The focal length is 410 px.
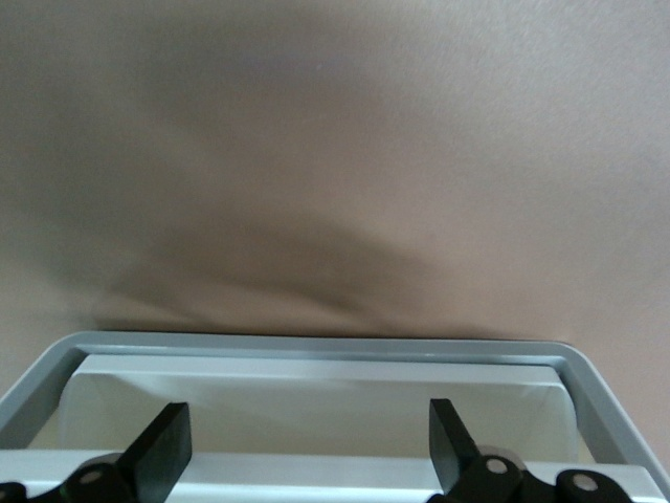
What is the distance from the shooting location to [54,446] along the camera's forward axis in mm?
191

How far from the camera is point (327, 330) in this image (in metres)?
0.226

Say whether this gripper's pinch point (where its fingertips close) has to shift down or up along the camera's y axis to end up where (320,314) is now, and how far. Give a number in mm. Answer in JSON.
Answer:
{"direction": "up", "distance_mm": 31}

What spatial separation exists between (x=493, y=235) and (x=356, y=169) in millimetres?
71

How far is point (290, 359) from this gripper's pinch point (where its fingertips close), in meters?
0.053

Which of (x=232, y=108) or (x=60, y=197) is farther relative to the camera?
(x=60, y=197)

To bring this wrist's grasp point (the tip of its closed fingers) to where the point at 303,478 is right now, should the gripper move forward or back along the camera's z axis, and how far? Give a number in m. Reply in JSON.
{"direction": "back", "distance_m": 0.020}

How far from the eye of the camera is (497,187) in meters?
0.174

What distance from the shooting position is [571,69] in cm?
14.8

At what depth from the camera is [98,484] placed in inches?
3.94

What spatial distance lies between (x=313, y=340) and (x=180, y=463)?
0.094 metres

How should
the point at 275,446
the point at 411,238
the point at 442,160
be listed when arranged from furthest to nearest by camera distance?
1. the point at 275,446
2. the point at 411,238
3. the point at 442,160

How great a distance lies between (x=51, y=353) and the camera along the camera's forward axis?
212 mm

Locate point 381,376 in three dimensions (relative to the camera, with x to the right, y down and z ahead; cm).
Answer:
(2.2, 6.1, 20.5)

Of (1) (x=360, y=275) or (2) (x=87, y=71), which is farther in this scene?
(1) (x=360, y=275)

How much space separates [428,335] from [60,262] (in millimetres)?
198

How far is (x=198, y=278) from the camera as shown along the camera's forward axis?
20.9cm

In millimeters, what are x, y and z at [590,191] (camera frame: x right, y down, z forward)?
(109, -28, 173)

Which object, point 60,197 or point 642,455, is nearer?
point 642,455

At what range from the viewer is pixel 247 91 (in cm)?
15.7

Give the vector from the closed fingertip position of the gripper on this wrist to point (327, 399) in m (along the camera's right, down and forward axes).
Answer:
(0.005, 0.012, 0.044)

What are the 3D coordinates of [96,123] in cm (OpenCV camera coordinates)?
(-10.0, -5.5, 16.6)

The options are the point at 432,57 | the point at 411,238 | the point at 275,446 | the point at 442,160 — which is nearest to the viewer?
the point at 432,57

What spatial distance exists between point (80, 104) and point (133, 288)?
0.094m

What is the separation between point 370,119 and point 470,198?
2.22 inches

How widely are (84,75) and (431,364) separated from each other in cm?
20.2

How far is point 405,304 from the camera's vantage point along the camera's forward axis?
212mm
